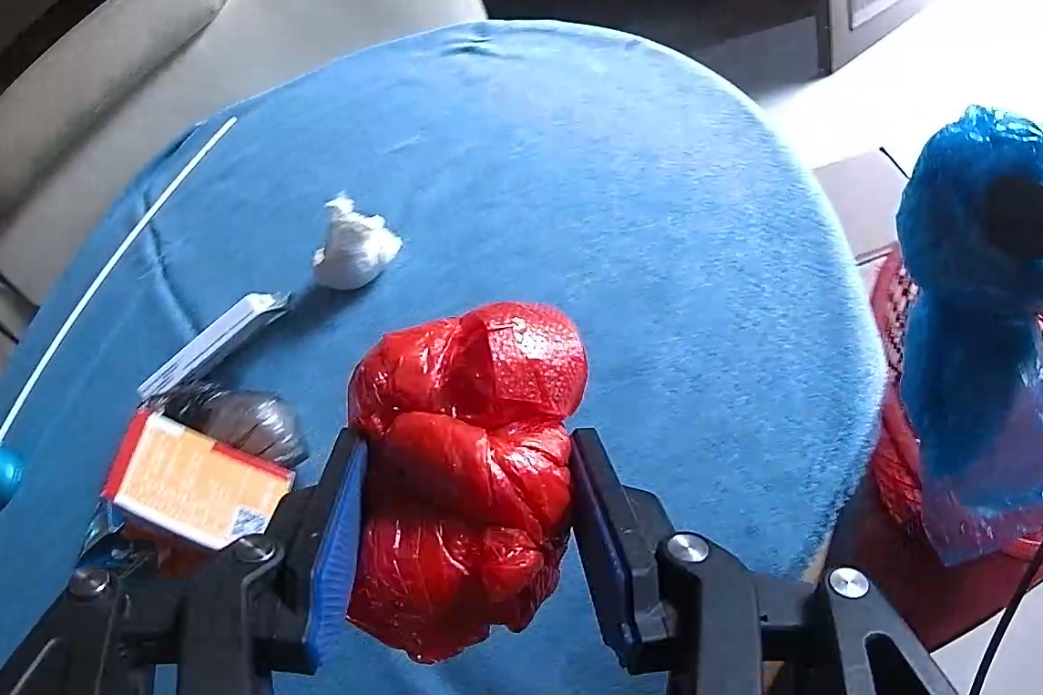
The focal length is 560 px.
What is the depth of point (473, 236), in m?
0.348
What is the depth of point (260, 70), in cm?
72.7
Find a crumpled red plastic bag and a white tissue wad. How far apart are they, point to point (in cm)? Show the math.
Crumpled red plastic bag: at (471, 457), depth ~ 9.9 cm
White tissue wad: at (354, 242), depth ~ 33.3 cm
Difference across the image ~ 9.2 cm
Depth difference = 33.3 - 9.9 = 23.4 cm
Total distance = sqrt(difference across the image**2 + depth difference**2) = sqrt(9.2**2 + 23.4**2) = 25.1 cm
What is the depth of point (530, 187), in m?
0.358
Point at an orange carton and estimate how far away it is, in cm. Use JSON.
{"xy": [198, 476], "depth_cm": 22.2}
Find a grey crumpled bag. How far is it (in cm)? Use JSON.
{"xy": [243, 418], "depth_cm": 26.0}
